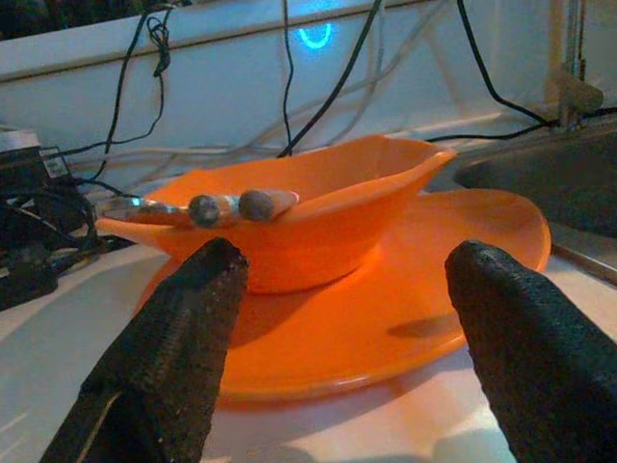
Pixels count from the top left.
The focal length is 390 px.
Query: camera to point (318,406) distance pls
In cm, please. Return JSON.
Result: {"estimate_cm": 13.9}
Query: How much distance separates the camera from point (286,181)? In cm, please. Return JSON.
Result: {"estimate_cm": 30.7}
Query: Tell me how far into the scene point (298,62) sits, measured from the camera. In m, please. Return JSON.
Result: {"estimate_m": 0.494}
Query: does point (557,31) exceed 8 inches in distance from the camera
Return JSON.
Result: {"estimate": true}
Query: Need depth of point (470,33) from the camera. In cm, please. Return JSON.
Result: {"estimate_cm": 44.0}
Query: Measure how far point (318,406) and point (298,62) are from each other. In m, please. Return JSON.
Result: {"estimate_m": 0.453}
